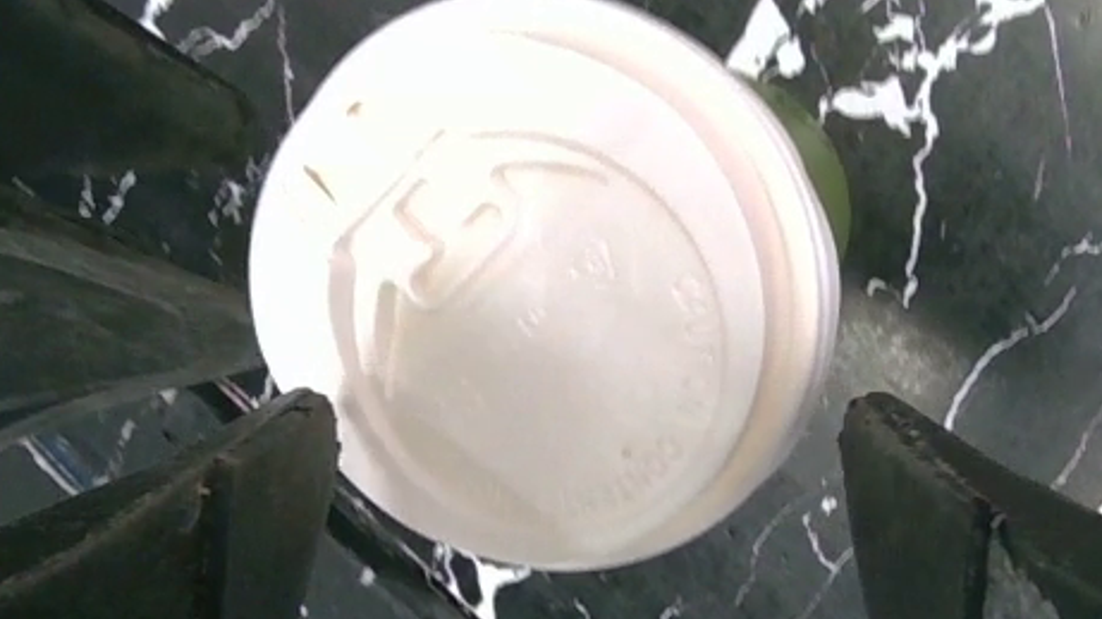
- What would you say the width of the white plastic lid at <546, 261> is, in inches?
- 3.4 inches
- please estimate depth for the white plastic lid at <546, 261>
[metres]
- 0.147 metres
